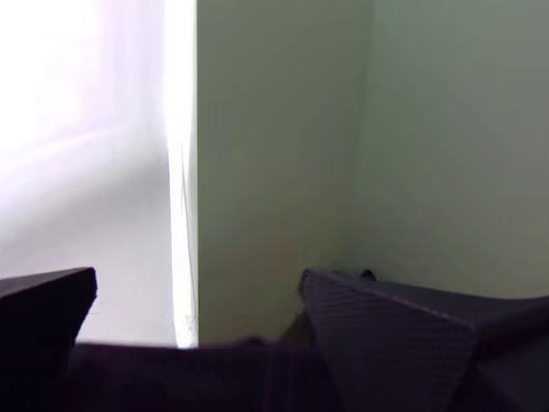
Q: Tell me the distance from the camera to the surface at (109,125).
A: 412 mm.
Q: Tell me the distance from the camera to the surface at (63,179).
A: 376 mm.
Q: Tell me the distance from the camera to the surface at (135,58).
A: 410 mm.
Q: Tell me the distance from the camera to the surface at (393,52).
A: 1121 mm.
Q: Tell me the distance from the camera to the surface at (199,55).
A: 461 mm.
